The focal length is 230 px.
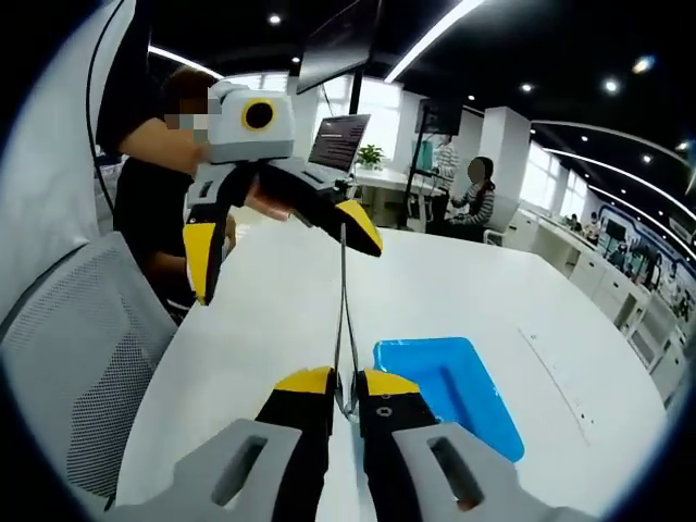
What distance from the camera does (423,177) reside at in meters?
2.059

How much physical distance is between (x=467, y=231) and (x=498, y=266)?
1.466 meters

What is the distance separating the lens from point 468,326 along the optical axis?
1.121 ft

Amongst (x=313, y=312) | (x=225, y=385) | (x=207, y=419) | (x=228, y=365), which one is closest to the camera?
(x=207, y=419)

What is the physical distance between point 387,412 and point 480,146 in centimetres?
484.0

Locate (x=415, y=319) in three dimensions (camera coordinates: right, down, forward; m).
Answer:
(0.106, 0.086, 0.348)

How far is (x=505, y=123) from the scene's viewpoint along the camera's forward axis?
270.8cm

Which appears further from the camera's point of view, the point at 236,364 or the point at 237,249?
the point at 237,249

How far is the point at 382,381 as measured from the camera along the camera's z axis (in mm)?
93

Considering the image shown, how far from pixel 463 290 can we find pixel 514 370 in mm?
218

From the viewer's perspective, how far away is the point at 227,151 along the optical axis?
0.153m

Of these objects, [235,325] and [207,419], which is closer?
[207,419]

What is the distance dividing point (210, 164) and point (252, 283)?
24.7 cm

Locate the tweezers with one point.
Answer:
(345, 306)

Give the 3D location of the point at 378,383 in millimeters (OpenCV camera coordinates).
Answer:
(13, 52, 91)

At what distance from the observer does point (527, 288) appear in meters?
0.499

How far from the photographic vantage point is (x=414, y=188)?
2019 millimetres

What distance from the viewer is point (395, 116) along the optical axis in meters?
3.634
